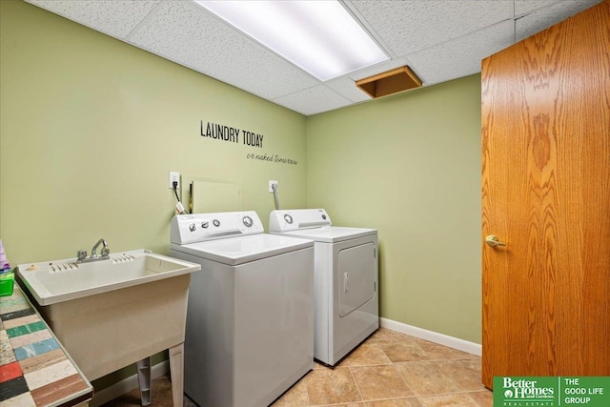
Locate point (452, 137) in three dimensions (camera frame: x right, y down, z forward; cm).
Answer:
(119, -53, 223)

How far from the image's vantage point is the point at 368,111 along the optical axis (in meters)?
2.67

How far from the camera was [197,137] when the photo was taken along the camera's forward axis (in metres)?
2.06

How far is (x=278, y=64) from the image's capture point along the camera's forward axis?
1937 millimetres

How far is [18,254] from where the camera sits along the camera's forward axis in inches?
53.2

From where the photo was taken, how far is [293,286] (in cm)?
172

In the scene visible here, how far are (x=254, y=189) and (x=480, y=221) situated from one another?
1.86m

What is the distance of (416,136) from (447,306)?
1448 mm

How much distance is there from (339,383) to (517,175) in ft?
5.44

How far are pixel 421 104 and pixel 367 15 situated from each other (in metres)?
1.16

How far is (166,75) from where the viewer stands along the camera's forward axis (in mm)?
1885

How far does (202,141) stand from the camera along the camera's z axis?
6.88ft

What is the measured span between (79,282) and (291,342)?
119 centimetres

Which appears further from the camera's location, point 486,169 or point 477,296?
point 477,296

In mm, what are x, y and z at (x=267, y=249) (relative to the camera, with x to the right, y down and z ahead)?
(-216, 263, 1589)

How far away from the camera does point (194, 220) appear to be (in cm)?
187

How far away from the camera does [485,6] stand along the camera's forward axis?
1.38m

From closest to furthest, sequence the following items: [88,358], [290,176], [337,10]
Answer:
[88,358]
[337,10]
[290,176]

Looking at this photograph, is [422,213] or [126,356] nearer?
[126,356]

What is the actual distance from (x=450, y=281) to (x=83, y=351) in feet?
7.76

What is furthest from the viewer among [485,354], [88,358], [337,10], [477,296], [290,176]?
[290,176]

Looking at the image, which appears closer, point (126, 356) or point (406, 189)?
point (126, 356)

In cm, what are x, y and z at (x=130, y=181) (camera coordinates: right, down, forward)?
(-109, -14, 172)
